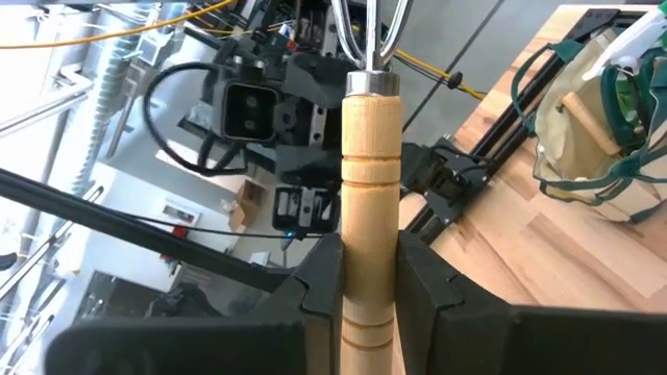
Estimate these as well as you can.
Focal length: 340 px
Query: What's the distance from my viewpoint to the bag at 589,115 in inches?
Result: 16.3 inches
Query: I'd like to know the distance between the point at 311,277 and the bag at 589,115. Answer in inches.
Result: 19.1 inches
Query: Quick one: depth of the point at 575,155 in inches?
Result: 16.9 inches
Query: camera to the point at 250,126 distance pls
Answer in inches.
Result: 10.8 inches
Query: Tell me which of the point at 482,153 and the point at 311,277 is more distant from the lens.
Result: The point at 482,153
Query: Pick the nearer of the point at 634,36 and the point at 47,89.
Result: The point at 634,36
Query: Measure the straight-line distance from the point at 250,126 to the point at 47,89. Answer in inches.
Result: 186.1 inches
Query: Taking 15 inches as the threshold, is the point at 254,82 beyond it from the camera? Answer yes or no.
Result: No
